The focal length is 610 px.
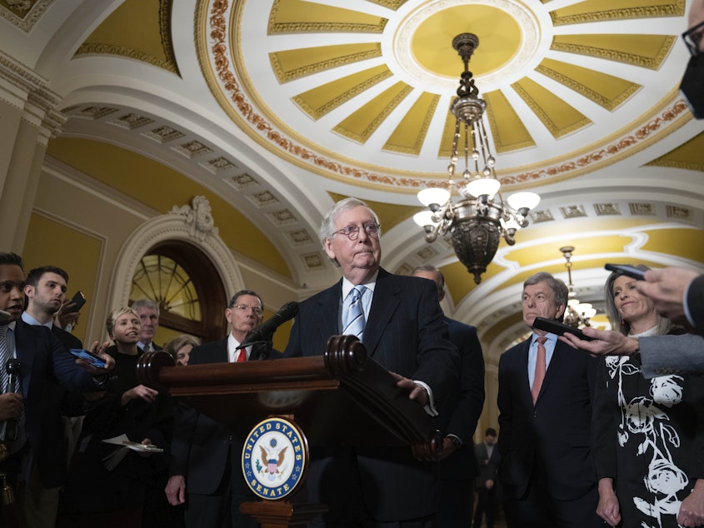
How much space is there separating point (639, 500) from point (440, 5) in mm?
4938

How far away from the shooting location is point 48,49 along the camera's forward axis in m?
4.59

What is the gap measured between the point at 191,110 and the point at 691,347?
18.9 feet

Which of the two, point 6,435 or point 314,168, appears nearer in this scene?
point 6,435

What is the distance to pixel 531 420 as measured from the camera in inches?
105

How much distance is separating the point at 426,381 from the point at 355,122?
6245 millimetres

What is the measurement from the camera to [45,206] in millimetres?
5801

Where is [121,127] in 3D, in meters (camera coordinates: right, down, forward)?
(-2.50, -1.48, 6.57)

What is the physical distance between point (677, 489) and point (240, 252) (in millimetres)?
7151

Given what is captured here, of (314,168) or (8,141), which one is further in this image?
(314,168)

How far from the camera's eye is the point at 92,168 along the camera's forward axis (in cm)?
644

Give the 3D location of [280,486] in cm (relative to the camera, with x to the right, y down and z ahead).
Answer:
(-14, 44, 121)

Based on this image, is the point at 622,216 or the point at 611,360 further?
the point at 622,216

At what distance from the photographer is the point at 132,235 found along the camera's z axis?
22.2ft

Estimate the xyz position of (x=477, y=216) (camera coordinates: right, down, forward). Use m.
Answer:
(1.14, -0.43, 5.50)

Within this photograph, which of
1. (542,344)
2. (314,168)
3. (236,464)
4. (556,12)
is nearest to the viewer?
(236,464)

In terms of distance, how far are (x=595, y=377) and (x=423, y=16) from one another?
4.43 metres

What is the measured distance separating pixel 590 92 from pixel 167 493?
20.0 ft

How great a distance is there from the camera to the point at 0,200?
14.0 feet

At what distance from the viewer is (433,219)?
231 inches

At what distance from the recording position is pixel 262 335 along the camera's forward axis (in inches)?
57.5

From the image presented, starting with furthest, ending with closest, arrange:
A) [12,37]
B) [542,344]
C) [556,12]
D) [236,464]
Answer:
[556,12]
[12,37]
[542,344]
[236,464]

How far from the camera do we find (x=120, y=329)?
10.7 ft
